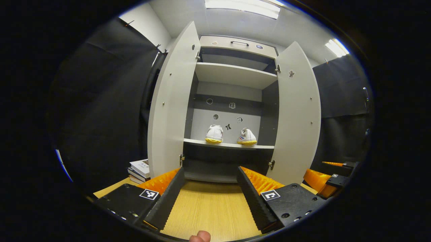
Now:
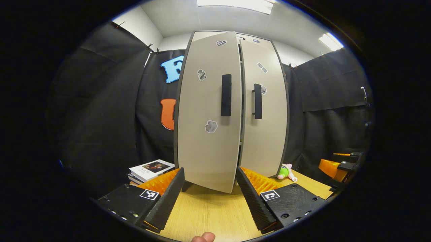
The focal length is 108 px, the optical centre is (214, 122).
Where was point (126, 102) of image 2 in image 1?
[132, 99]
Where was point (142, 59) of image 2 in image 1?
[150, 59]
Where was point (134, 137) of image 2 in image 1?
[137, 134]
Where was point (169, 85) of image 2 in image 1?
hidden
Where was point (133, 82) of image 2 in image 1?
[140, 80]
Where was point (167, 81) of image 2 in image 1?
hidden
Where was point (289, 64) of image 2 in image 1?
hidden
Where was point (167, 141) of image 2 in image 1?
hidden
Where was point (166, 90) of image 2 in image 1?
hidden
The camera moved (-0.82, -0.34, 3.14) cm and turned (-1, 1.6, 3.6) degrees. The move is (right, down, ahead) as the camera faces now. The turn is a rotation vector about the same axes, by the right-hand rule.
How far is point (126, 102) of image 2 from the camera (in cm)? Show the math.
In image 1: (132, 99)
Lens distortion: too large to triangulate
Depth by eye ≈ 66.5 cm
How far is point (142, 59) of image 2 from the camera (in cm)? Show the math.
In image 1: (150, 59)
Lens distortion: too large to triangulate
Depth by eye ≈ 71.2 cm
